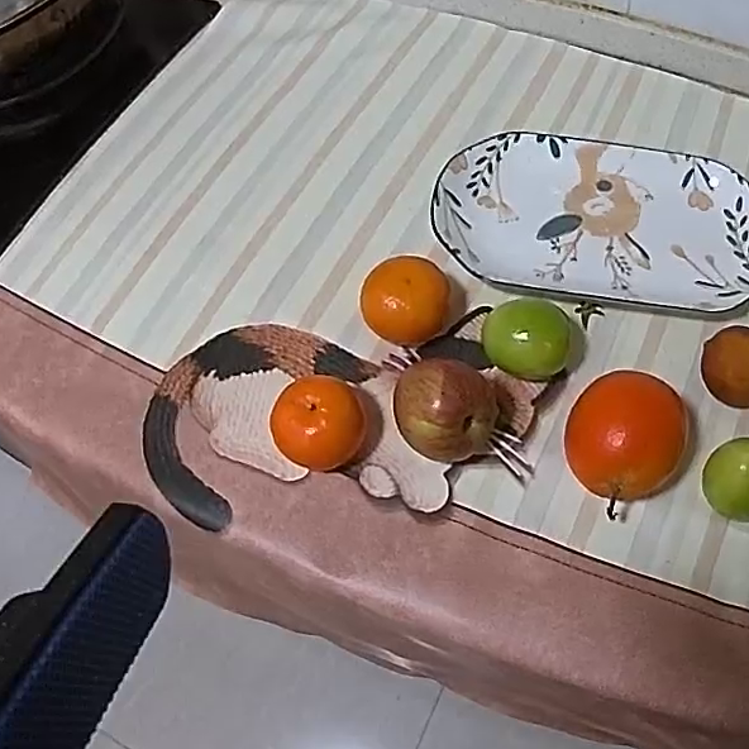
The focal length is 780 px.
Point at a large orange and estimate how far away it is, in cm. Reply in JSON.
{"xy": [626, 433], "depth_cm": 45.3}
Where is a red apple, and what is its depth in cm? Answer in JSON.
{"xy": [443, 408], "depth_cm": 46.7}
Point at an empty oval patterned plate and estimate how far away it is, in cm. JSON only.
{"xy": [607, 218], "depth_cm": 61.7}
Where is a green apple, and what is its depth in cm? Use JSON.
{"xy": [744, 477], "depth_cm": 44.8}
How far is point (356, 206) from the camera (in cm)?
63.3
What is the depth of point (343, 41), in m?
0.758
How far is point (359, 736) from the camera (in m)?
1.044
